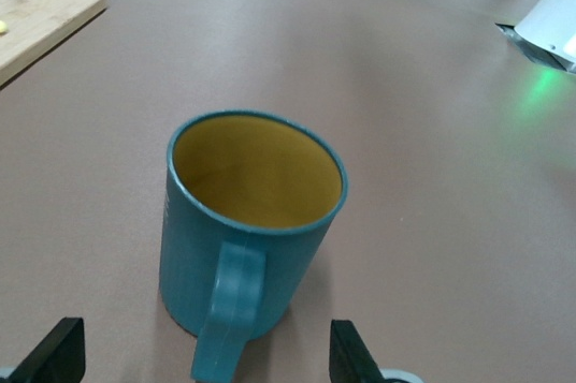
Under 4.3 centimeters from my fingertips to the cup at column 257, row 185?
A) Yes B) No
=> B) No
In camera terms, does the TCP go up or down to point at the handle at column 238, row 289?
A) up B) down
=> A) up
The handle at column 238, row 289 sideways from the fingers: how far?
=> right by 1.1 centimeters
